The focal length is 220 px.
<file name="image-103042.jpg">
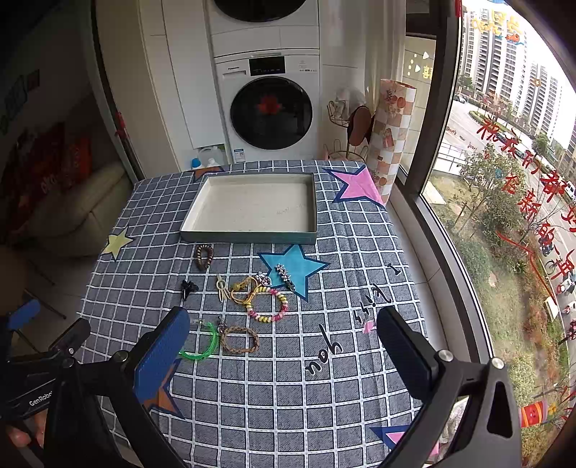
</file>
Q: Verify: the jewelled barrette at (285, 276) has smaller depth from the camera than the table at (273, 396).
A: No
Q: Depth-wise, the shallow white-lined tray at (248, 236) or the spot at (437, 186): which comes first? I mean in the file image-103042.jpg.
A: The shallow white-lined tray at (248, 236)
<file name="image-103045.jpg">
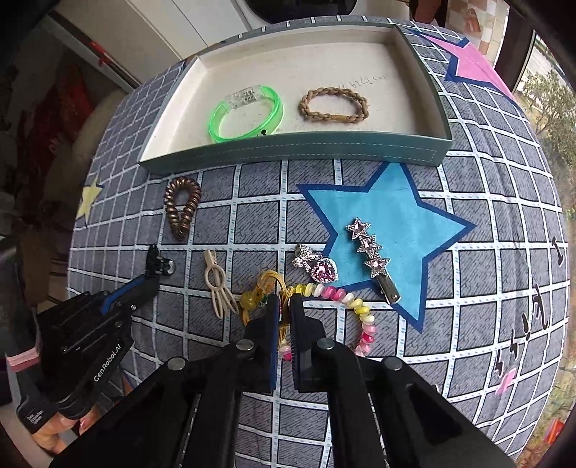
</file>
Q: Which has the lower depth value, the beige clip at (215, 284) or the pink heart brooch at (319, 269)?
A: The pink heart brooch
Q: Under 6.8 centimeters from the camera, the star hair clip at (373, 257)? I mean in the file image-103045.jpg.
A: No
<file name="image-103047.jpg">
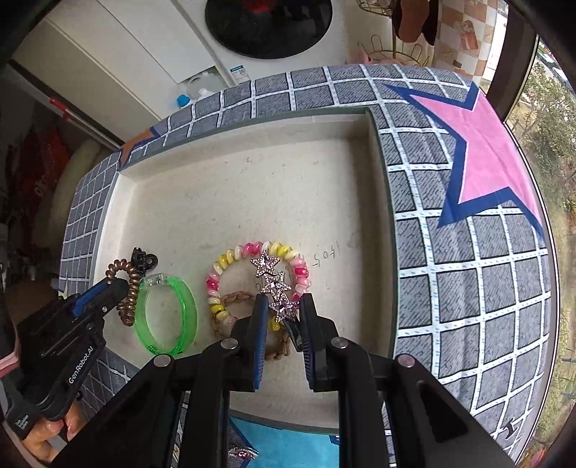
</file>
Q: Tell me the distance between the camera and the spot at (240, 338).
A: 8.3 centimeters
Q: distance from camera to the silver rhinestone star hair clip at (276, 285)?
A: 13.7 centimeters
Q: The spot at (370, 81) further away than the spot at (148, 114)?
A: No
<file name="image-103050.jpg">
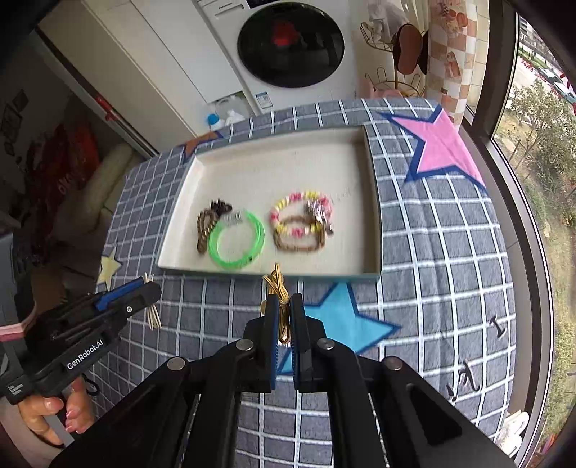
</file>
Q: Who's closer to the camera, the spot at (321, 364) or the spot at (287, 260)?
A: The spot at (321, 364)
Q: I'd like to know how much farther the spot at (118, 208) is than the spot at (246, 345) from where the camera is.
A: 37.7 centimeters
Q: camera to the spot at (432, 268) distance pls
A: 19.9 centimeters
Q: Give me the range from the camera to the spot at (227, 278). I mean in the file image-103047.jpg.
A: 15.9 centimeters
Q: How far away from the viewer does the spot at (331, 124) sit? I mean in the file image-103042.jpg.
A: 122.6 centimeters
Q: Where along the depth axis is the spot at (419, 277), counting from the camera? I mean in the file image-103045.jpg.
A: 12.7 centimeters
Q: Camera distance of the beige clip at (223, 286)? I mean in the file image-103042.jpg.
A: 38.8 centimeters
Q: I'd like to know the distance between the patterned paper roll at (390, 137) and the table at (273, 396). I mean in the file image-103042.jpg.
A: 101.4 centimeters
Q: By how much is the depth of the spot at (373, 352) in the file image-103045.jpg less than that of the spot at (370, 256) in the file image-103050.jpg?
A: 9.8 centimeters
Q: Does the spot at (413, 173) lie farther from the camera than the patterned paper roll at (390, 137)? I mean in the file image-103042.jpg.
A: Yes
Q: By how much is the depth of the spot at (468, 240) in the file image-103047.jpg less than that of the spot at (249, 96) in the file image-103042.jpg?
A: 94.3 centimeters
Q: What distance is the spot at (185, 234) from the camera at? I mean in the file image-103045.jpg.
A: 17.7 centimeters
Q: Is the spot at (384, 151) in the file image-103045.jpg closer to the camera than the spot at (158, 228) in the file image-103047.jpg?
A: Yes
